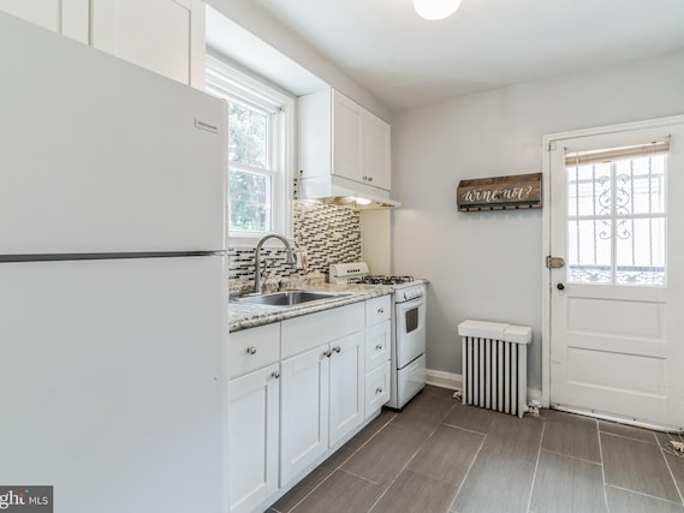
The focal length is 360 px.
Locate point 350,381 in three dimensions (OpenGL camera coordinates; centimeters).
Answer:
(5, -76, -219)

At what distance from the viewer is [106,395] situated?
80 cm

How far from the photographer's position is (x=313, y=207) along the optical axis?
299cm

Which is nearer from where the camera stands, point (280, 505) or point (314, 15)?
point (280, 505)

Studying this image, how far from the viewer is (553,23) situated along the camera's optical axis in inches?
82.9

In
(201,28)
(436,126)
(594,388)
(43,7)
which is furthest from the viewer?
(436,126)

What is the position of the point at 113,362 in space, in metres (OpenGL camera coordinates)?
(-0.50, -0.23, -0.82)

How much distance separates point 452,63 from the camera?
8.45 ft

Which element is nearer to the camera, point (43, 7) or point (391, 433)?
point (43, 7)

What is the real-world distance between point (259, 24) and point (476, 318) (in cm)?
262

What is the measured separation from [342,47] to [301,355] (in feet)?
6.53

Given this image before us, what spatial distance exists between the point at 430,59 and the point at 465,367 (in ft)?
7.59

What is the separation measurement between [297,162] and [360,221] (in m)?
1.03

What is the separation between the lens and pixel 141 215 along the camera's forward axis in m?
0.88

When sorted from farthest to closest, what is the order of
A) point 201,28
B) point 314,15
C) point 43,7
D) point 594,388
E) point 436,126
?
point 436,126
point 594,388
point 314,15
point 201,28
point 43,7

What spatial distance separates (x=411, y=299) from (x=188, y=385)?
2.16 meters

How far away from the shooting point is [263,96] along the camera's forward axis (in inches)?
99.9

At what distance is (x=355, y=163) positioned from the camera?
9.49ft

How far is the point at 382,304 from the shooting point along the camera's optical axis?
2.57m

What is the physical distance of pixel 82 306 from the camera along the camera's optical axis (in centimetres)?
77

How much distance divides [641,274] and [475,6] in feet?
6.75

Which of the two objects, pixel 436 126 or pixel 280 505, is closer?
pixel 280 505

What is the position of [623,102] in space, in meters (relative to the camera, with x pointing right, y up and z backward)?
(2.00, 1.09, -2.50)
